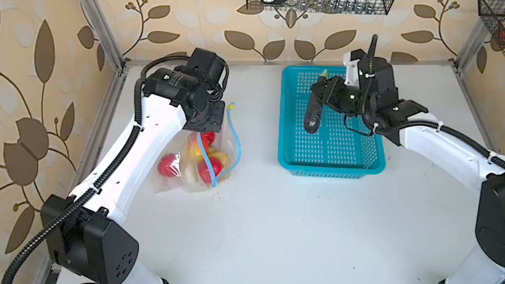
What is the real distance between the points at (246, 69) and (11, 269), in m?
0.901
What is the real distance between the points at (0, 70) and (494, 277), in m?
0.959
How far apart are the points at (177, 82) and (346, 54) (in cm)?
43.3
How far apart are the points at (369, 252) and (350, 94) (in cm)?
38.2
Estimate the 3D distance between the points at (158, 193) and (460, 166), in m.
0.708
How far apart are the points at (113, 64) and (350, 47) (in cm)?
81.0
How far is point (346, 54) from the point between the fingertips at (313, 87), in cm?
11.4
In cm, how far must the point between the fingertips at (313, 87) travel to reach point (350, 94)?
13.7
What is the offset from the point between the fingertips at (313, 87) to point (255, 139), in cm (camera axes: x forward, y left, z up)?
15.6, 14.6, -14.6
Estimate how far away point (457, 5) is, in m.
1.089
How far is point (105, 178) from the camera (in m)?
0.451
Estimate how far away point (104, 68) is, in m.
1.184
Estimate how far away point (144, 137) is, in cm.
48.7
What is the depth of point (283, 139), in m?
0.912
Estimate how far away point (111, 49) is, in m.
1.197
